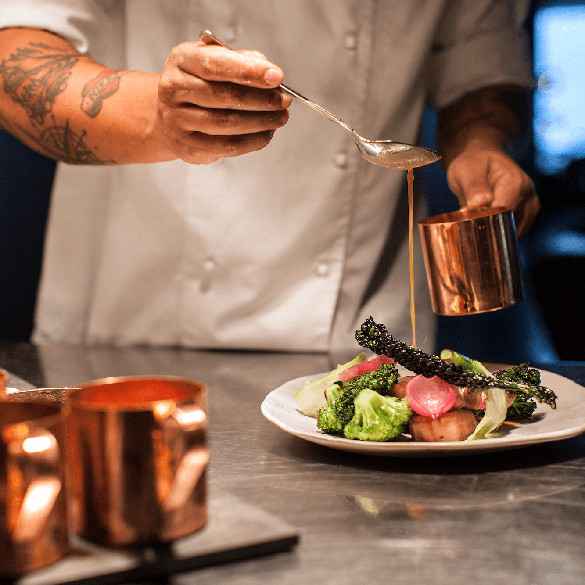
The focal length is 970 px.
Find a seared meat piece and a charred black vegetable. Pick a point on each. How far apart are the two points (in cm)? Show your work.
Seared meat piece: at (443, 426), depth ≈ 69.8 cm
Charred black vegetable: at (440, 366), depth ≈ 69.6 cm
Gap across the image ≈ 4.3 cm
Depth gap = 69.8 − 69.6 = 0.2 cm
Total distance = √(gap across the image² + depth gap²) = √(4.3² + 0.2²) = 4.3 cm
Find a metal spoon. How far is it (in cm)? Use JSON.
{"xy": [365, 146], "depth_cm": 83.8}
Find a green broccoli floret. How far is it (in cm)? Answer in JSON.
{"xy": [377, 417], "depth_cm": 69.8}
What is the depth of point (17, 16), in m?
0.99
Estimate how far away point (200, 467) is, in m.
0.54
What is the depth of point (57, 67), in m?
0.96
